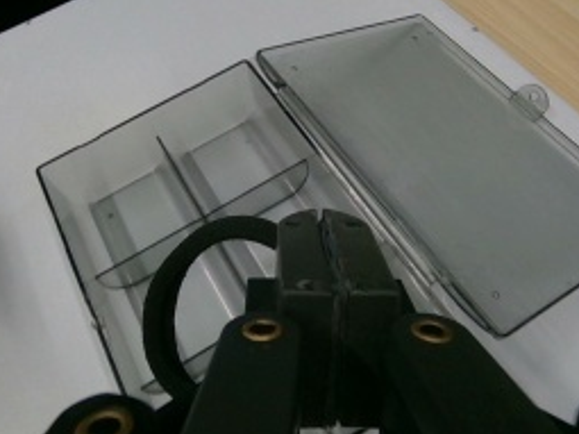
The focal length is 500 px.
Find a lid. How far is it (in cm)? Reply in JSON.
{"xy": [507, 214], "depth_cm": 24.7}
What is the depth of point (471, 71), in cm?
29.2
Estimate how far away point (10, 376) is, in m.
0.249
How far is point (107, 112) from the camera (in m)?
0.324
